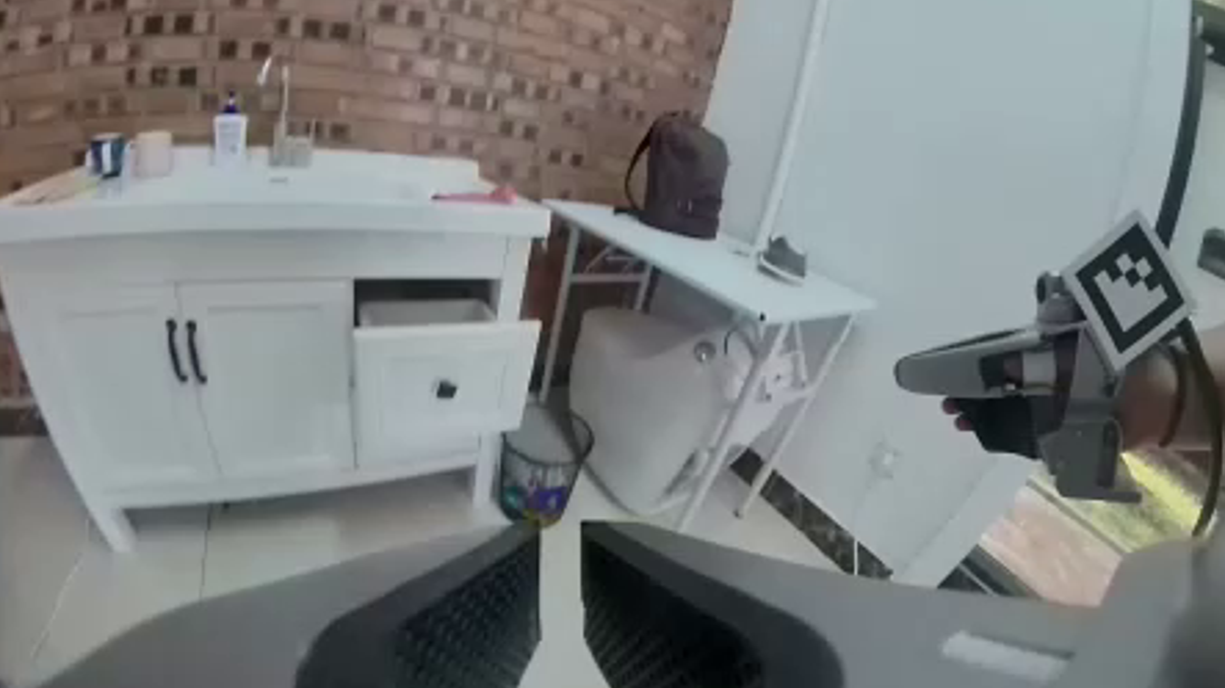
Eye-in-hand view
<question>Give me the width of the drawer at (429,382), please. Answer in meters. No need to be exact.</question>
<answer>0.29 m</answer>
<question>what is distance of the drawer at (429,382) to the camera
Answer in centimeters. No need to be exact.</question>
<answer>Its depth is about 64 cm.</answer>
